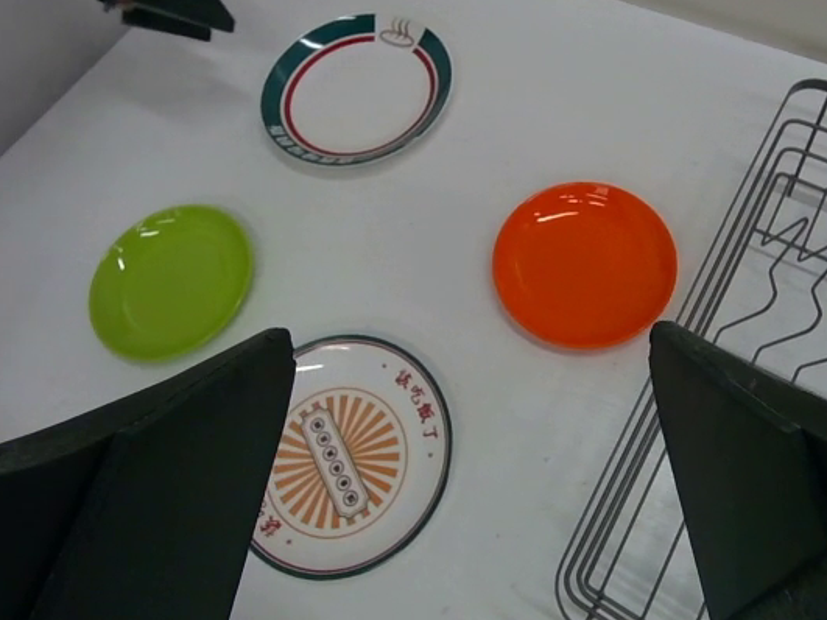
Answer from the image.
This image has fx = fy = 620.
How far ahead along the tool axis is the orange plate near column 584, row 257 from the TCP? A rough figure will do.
about 25 cm

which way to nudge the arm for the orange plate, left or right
right

